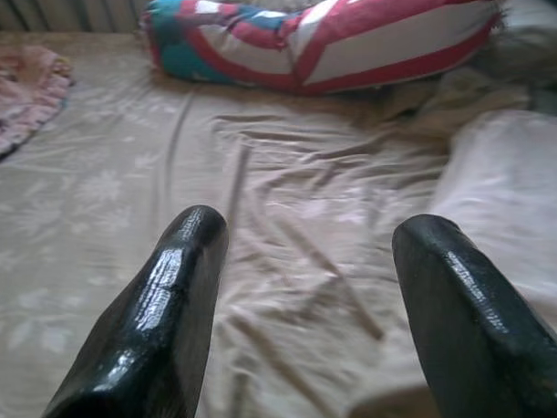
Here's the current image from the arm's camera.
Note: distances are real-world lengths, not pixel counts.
- the point at (x=510, y=226) to the point at (x=4, y=311) straight line: 0.586 m
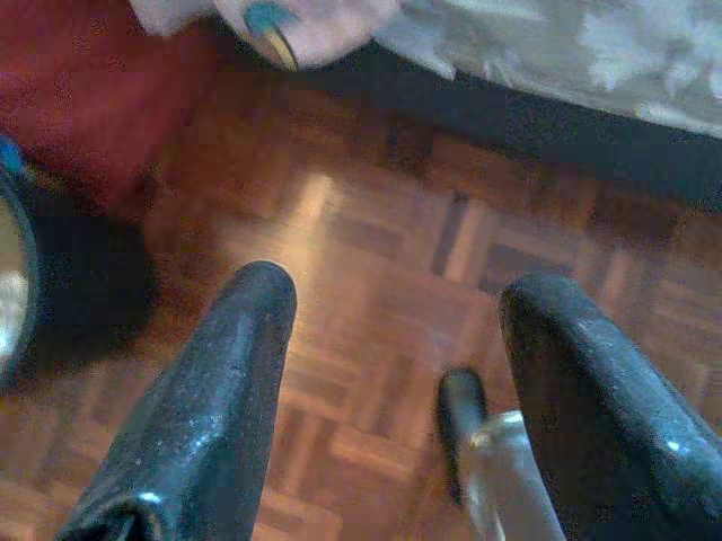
- the point at (x=172, y=369) to the point at (x=65, y=134) straight line: 0.543 m
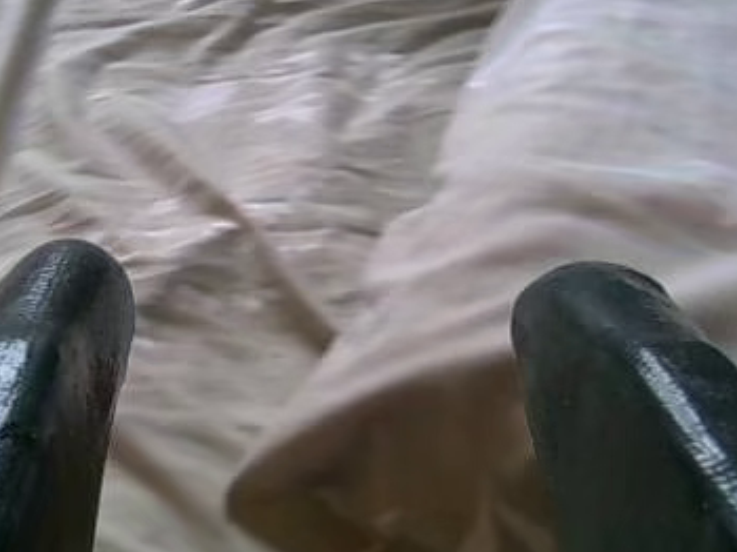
- the point at (x=575, y=321) to the point at (x=100, y=1) straight line: 0.620 m
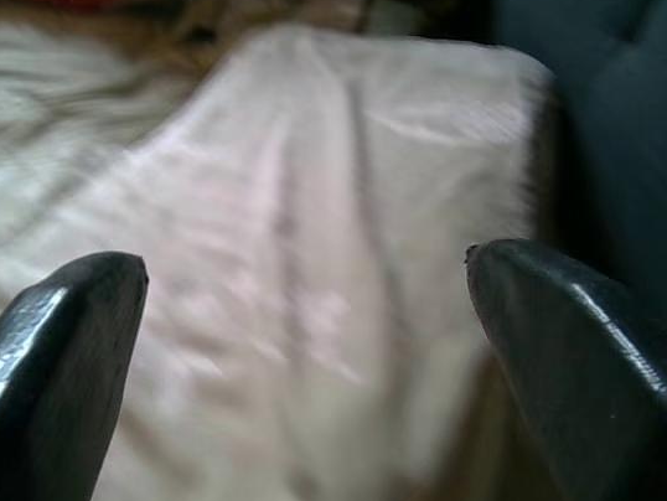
- the point at (x=423, y=185) to the point at (x=491, y=149) straight line: 0.073 m
